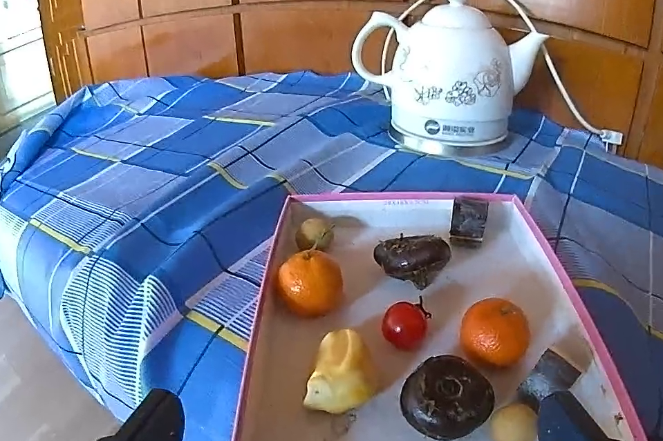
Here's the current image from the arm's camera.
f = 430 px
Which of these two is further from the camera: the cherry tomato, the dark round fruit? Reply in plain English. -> It's the cherry tomato.
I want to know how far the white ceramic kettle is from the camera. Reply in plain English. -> It's about 16.5 inches away.
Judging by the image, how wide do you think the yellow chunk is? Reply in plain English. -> 1.1 inches
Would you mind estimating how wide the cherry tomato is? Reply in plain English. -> I'd estimate 1.1 inches.
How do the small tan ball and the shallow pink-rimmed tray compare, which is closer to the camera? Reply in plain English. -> The small tan ball, I think.
